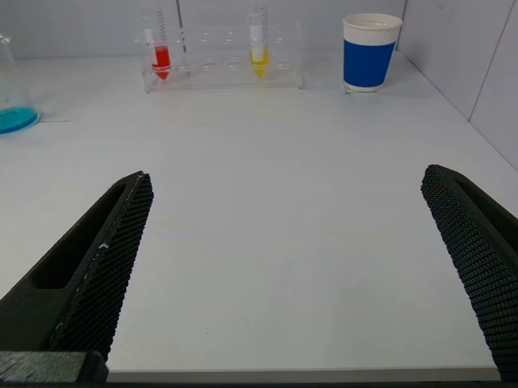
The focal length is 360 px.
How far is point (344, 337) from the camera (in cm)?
22.2
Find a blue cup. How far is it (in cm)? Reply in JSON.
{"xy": [370, 29], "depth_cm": 45.4}
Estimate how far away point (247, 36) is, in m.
0.651
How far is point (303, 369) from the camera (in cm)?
20.7
